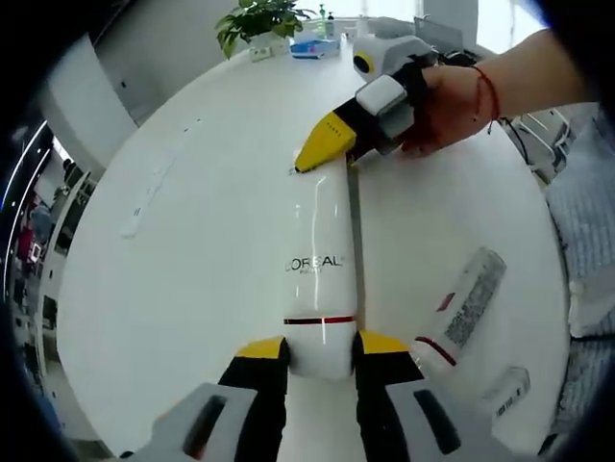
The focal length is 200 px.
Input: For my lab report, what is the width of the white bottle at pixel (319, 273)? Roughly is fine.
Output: Somewhere near 43 millimetres.
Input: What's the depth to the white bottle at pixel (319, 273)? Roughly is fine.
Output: Looks like 114 millimetres.
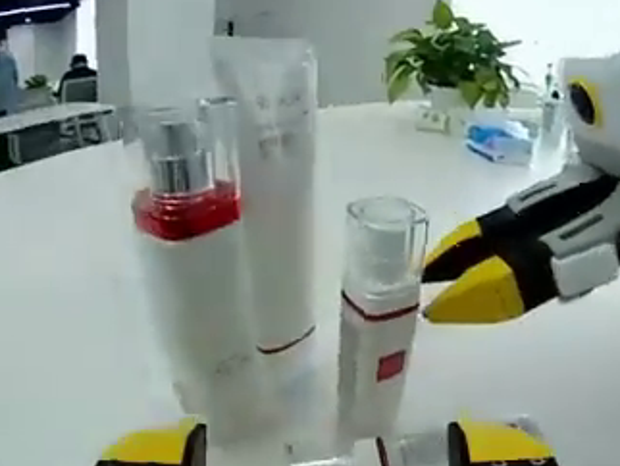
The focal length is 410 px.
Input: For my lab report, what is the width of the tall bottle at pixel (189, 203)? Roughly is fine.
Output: Somewhere near 41 millimetres.
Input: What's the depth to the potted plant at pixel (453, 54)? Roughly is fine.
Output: Looks like 988 millimetres.
